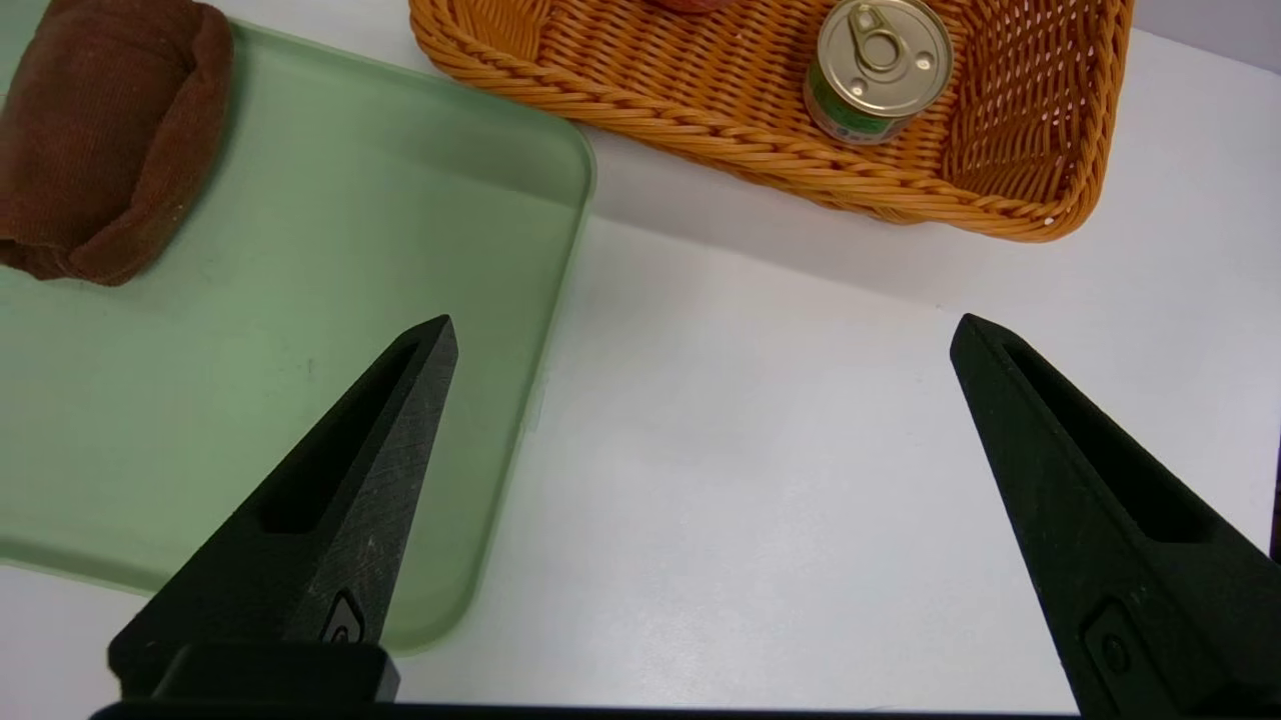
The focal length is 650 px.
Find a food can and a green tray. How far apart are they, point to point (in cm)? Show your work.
Food can: pixel (878, 76), depth ≈ 31.0 cm
Green tray: pixel (388, 213), depth ≈ 32.4 cm
Difference across the image ≈ 24.8 cm
Depth difference = 32.4 − 31.0 = 1.4 cm
Total distance = √(difference across the image² + depth difference²) = √(24.8² + 1.4²) = 24.8 cm
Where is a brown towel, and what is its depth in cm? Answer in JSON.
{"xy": [113, 116], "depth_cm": 26.0}
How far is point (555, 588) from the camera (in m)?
0.308
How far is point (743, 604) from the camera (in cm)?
31.6
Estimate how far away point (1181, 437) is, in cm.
35.6
